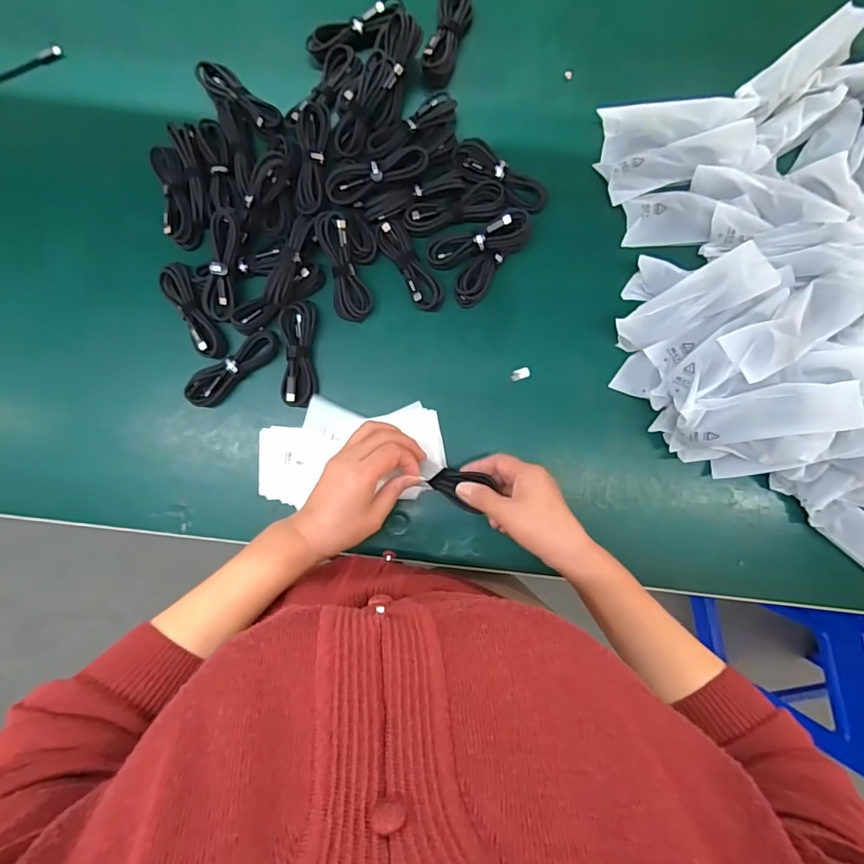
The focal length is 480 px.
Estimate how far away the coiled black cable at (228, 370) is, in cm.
51.1
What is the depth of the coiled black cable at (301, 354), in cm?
51.7
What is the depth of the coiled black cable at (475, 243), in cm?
50.5
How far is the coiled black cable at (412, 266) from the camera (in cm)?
51.9
